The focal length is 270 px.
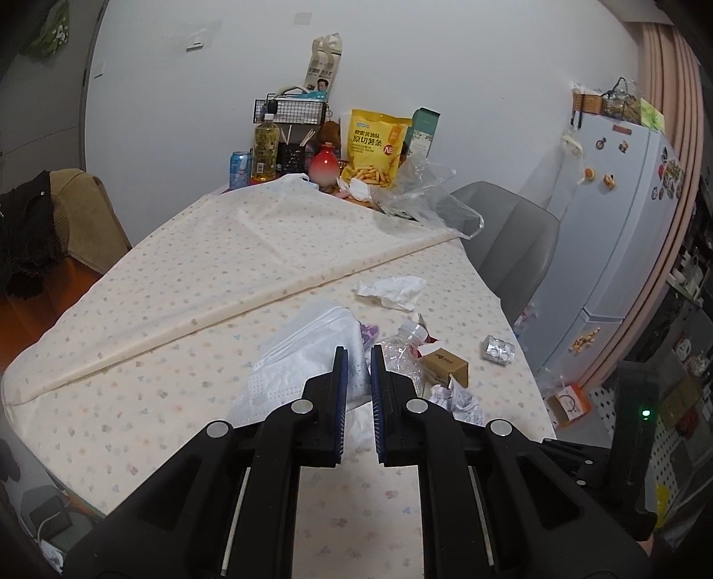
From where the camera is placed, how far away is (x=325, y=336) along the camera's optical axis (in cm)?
13.2

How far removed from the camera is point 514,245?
2.540ft

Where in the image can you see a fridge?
(624, 250)

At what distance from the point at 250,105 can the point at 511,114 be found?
113.1 cm

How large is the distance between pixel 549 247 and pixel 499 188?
1.063 ft

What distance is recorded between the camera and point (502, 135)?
966mm

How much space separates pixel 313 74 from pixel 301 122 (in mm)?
207

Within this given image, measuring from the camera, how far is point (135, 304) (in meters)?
0.28

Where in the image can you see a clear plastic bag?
(415, 187)

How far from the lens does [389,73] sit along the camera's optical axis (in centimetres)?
84.4

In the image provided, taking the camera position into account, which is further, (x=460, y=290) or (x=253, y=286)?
(x=460, y=290)

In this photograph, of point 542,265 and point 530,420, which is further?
point 542,265

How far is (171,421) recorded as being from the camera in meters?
0.18

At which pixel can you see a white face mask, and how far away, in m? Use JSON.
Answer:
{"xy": [308, 356], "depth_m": 0.128}

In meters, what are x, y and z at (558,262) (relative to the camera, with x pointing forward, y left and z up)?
(1.044, -0.959, 0.110)

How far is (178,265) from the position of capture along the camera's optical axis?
1.214 feet

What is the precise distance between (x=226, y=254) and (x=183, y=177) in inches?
38.08

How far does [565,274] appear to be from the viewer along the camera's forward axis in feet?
3.25

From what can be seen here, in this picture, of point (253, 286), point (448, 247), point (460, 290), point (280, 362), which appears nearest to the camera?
point (280, 362)

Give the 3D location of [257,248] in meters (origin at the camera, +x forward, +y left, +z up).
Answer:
(0.456, 0.173, 0.065)
